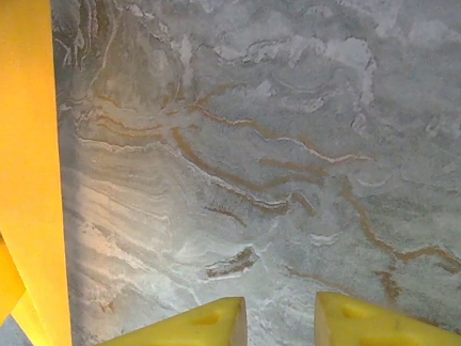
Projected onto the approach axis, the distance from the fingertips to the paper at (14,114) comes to 73 mm.
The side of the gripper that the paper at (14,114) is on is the left.
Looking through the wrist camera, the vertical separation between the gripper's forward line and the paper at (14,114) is 22 mm up.
